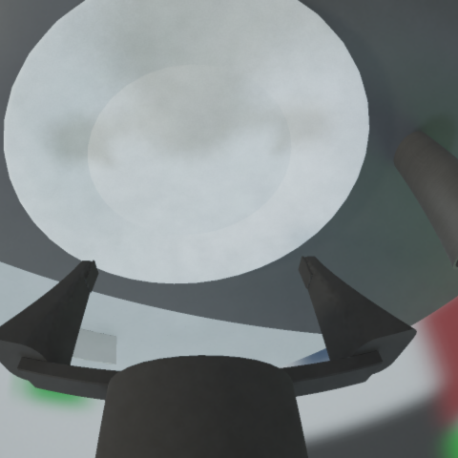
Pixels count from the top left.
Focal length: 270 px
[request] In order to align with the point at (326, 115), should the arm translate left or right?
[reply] right
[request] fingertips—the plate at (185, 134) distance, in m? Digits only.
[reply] 0.091
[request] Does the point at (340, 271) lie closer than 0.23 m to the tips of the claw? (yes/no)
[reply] no
